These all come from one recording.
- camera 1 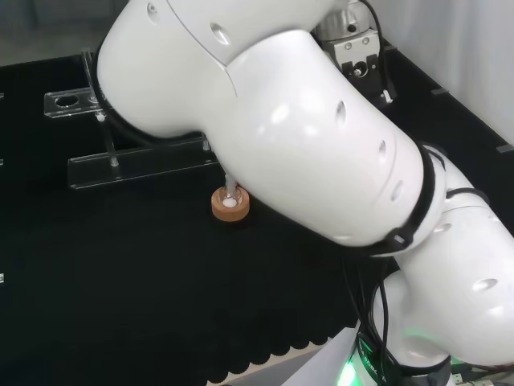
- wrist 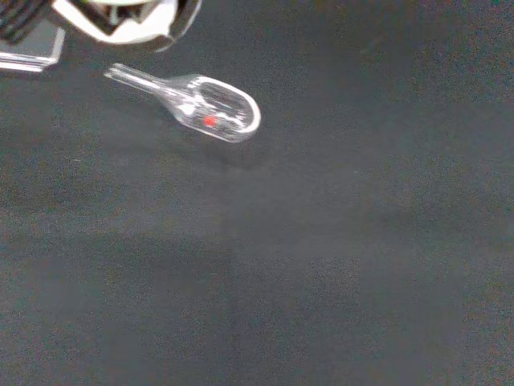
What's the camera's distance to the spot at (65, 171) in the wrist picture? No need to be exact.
31 cm
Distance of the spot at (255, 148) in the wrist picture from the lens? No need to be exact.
34 cm
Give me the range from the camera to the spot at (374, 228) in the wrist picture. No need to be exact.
33 cm
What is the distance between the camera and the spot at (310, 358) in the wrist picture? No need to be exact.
28 cm
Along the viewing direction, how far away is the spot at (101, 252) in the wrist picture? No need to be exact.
29 cm
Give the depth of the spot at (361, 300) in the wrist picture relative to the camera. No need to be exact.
30 cm
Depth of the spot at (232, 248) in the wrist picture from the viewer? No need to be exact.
30 cm
